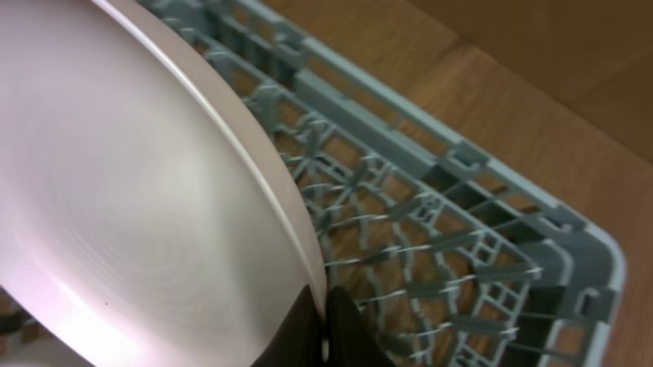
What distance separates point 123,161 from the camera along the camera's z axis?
0.360 ft

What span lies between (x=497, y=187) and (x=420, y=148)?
77 millimetres

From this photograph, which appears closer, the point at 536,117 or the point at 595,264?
the point at 595,264

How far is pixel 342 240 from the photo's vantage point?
323 mm

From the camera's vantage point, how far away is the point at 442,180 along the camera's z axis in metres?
0.33

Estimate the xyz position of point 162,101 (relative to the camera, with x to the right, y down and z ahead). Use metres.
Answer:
(-0.043, -0.022, 0.089)

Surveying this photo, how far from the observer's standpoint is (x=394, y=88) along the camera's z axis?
410 mm

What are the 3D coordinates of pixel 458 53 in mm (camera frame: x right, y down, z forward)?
(181, -173, 441)

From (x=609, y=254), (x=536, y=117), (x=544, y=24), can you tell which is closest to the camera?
(x=609, y=254)

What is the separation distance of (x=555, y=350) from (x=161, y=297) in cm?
29.8

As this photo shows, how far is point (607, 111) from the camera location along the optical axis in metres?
0.41

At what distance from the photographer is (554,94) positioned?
43.2 cm

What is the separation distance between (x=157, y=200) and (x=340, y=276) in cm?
22.6

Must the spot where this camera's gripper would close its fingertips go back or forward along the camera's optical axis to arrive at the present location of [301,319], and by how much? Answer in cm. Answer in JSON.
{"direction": "back", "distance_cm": 2.3}

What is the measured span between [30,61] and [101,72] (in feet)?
0.08

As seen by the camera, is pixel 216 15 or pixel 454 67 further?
pixel 454 67

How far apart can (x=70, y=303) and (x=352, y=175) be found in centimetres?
25.0

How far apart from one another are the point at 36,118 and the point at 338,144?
0.912 feet

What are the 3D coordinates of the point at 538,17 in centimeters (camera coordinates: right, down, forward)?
(24.6, -18.9, 37.6)

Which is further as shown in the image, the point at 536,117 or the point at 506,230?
the point at 536,117

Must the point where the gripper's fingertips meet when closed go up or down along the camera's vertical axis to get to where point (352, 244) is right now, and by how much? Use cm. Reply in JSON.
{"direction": "down", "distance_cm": 2.6}

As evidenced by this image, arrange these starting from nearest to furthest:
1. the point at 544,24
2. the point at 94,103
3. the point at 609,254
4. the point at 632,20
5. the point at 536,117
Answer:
the point at 94,103
the point at 609,254
the point at 632,20
the point at 544,24
the point at 536,117

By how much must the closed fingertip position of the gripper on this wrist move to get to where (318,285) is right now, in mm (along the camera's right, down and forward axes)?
(-1, -8, -10)

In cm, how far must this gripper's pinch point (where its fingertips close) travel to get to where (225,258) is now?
4.0

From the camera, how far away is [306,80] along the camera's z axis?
325mm

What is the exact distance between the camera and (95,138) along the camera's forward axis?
108mm

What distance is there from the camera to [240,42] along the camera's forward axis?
1.153 feet
